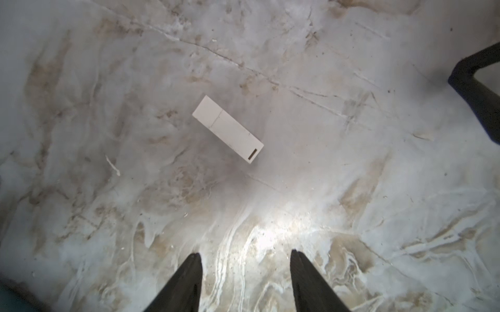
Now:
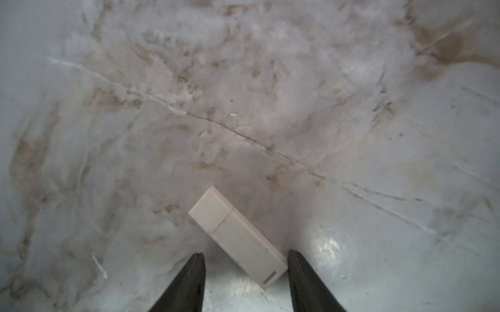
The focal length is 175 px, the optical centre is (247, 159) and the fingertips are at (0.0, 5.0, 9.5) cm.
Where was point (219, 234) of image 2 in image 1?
[215, 128]
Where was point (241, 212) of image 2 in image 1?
[226, 112]
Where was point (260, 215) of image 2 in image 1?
[237, 113]
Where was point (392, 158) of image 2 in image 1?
[318, 69]
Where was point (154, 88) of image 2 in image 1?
[153, 20]
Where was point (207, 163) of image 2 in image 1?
[197, 77]
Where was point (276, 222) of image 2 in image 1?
[248, 118]
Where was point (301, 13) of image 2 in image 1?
out of view
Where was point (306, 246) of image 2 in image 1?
[269, 132]
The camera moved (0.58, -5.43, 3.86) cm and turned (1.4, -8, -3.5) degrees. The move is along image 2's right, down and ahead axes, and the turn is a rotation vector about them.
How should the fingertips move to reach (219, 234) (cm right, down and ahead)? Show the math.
In image 1: (215, 128)
Lens distortion: small
With the camera's turn undone = (215, 128) rotated by (-1.4, 8, 3.5) degrees = (242, 132)
Disparity in y = 132 - 234 = -102 px
Pixels from centre = 132 - 159 = -27 px
Depth = (focal length × move down - pixels from centre × move ahead) / disparity = (175 × (-5.43) - (-27) × 3.86) / (-102) = (-950.25 - (-104.22)) / (-102) = -846.03 / (-102) = 8.3 cm
Right of the camera ≈ -1.3 cm
Down from the camera ≈ 3.3 cm
Offset = (right, down, depth) - fingertips = (-1.3, 3.3, 8.3) - (0.0, 5.0, 9.5) = (-1.3, -1.7, -1.2) cm
Between the fingers? no
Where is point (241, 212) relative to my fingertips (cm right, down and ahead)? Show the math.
In image 1: (226, 112)
Lens distortion: small, but non-square pixels can throw off triangulation
Estimated depth ≈ 8.9 cm
Right of the camera ≈ -0.3 cm
Down from the camera ≈ 2.5 cm
Offset = (right, down, depth) - fingertips = (-0.3, 2.5, 8.9) - (0.0, 5.0, 9.5) = (-0.3, -2.5, -0.6) cm
Between the fingers? no
